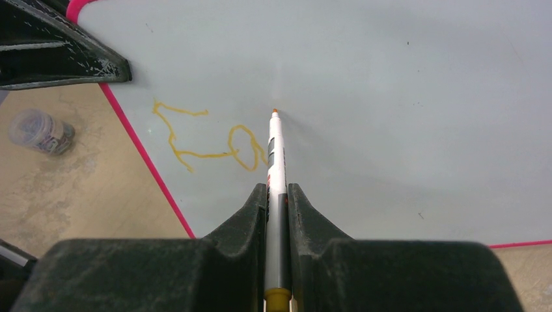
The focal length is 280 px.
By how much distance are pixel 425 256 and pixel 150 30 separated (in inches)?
7.42

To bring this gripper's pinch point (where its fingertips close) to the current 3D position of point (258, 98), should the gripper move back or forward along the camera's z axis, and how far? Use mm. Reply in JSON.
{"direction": "forward", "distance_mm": 47}

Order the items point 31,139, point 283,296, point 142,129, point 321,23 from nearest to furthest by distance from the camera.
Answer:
1. point 283,296
2. point 321,23
3. point 142,129
4. point 31,139

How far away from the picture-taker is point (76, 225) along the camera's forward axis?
409 millimetres

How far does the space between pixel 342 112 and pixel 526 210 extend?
0.731ft

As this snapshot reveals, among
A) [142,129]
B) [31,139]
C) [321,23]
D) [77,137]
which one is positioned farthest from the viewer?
[77,137]

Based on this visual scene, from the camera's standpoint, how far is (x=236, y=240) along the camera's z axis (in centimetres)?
7.6

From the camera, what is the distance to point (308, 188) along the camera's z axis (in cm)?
25.1

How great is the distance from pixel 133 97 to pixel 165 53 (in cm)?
4.3

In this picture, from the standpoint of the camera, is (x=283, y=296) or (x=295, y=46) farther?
(x=295, y=46)

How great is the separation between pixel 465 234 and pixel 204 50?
0.307m

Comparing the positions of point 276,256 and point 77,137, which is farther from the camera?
point 77,137

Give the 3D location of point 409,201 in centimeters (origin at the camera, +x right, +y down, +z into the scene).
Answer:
(11.8, 3.7, 26.1)

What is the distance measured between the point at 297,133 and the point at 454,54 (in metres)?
0.114

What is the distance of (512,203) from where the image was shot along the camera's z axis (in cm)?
26.5

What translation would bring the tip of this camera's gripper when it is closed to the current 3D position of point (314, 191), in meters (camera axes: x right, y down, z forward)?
(0.031, 0.012, 0.103)

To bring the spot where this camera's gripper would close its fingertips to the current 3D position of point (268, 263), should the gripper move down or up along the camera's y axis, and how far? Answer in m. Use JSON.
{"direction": "down", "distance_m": 0.020}

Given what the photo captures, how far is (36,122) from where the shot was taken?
0.413m

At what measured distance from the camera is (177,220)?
15.40 inches

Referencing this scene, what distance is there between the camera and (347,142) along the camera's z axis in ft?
0.719

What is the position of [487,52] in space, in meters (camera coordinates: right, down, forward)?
(0.129, -0.068, 0.175)

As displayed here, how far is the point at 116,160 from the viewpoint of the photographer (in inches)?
16.99

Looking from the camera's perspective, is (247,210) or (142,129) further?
(142,129)

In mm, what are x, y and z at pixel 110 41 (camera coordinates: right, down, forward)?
(-106, -74, 173)

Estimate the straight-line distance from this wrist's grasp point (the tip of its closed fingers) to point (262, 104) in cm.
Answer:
7.5

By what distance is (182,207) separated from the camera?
0.885ft

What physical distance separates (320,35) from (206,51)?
2.79 inches
